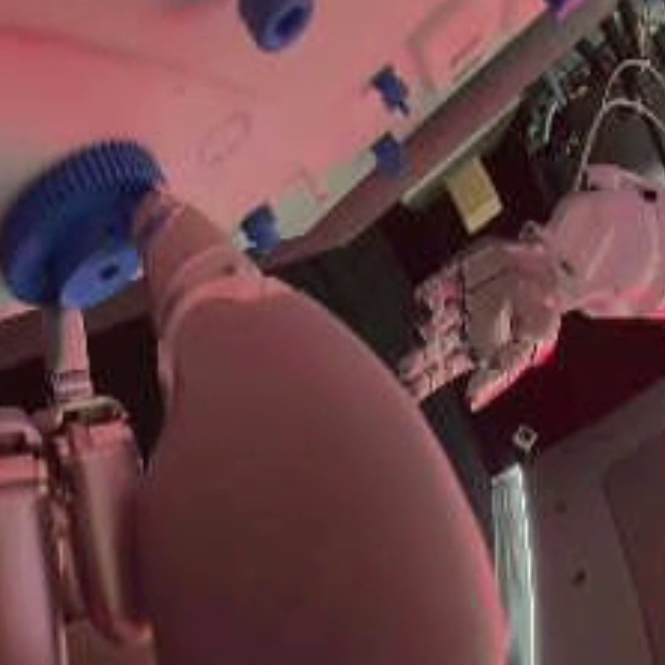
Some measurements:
Which of these is closer to the viewer: the spot at (108, 67) or the spot at (317, 126)? -> the spot at (108, 67)
Of the spot at (320, 52) and the spot at (311, 123), is the latter farther from the camera? Return a boolean. -> true
For this image, determine the depth of the spot at (404, 67). (in m) -> 0.215 metres
What's the straight distance from the spot at (108, 67) over to the spot at (320, 52), in m? -> 0.090 metres
How far apart are the spot at (404, 67) and the spot at (311, 123) in real space, point to point, in m? -> 0.065 metres
depth of the spot at (389, 99)
(in m) -> 0.203 metres
Give the depth of the spot at (240, 84) relative to the camera. (in m) -> 0.126 metres
